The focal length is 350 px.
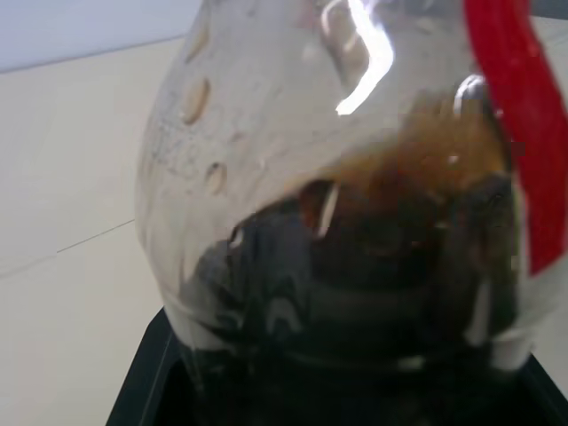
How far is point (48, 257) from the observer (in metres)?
0.183

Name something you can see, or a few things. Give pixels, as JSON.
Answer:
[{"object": "drink", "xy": [390, 248]}, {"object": "red label strip", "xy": [518, 123]}]

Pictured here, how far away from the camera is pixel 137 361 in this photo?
0.063 meters

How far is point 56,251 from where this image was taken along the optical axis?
0.187 metres

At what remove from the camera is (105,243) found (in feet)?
0.631

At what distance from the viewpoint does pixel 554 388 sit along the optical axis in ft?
0.207

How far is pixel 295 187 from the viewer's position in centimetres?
13.9
